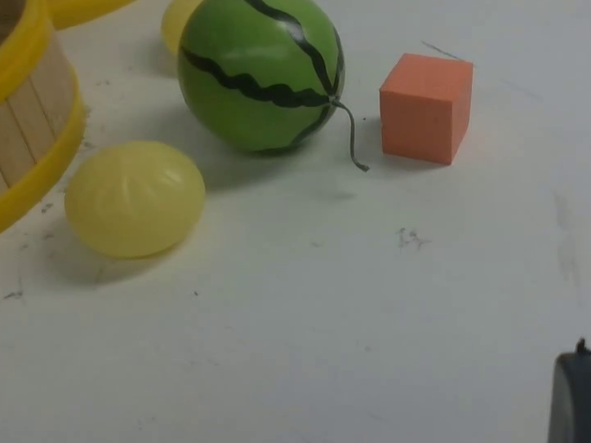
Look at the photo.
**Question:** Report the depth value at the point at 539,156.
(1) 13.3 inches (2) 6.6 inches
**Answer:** 1

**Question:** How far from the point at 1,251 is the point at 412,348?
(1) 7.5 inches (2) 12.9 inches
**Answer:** 1

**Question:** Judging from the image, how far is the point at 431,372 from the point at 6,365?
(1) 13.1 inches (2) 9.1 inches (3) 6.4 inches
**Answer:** 3

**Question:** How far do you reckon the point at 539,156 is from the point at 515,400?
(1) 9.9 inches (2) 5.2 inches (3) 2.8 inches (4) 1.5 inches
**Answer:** 2

